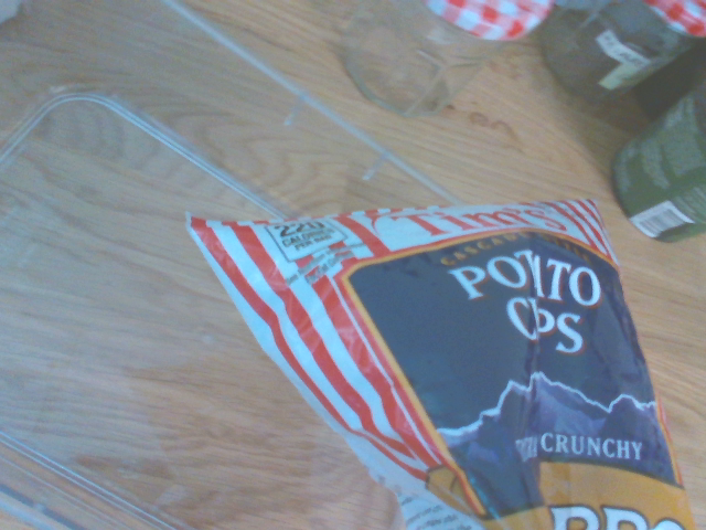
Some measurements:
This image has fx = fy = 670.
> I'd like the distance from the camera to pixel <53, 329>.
11.2in
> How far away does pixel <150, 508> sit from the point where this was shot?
10.8in
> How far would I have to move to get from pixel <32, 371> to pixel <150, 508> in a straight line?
2.9in
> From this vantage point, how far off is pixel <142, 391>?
11.4in
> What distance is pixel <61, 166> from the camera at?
12.2in
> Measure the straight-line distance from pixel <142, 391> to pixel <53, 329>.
1.8in
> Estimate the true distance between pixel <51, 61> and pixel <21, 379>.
6.1in
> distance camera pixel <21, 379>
10.7in
